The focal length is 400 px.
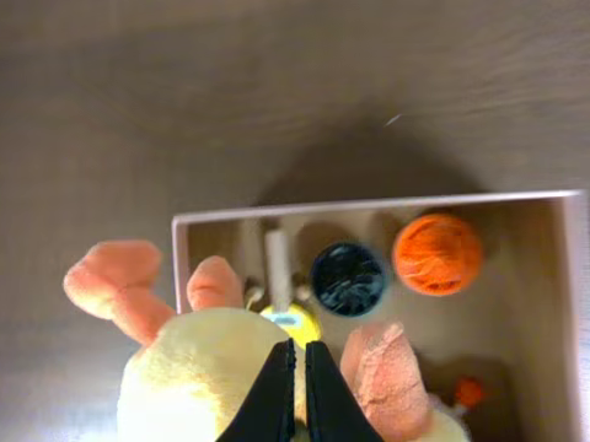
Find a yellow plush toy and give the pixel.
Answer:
[199, 373]

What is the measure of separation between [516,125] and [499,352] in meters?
0.152

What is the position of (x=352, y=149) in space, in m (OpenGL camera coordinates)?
(0.041, 0.051, -0.285)

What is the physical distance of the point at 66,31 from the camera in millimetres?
337

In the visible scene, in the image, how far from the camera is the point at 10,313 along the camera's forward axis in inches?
13.80

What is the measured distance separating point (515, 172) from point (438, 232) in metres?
0.072

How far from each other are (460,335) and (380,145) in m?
0.142

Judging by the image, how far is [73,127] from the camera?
33.6cm

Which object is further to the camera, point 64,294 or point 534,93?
point 64,294

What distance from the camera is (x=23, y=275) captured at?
1.139 feet

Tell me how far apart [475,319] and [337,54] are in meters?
0.209

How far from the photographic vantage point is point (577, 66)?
0.829 feet

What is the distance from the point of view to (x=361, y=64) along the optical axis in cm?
28.3

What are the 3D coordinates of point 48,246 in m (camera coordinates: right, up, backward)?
(-0.209, -0.021, -0.341)

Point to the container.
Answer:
(574, 295)

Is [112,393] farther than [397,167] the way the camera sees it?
Yes

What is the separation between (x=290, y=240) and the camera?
293 mm

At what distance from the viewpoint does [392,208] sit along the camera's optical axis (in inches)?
10.89

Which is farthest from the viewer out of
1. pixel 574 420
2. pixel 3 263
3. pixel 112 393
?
pixel 3 263
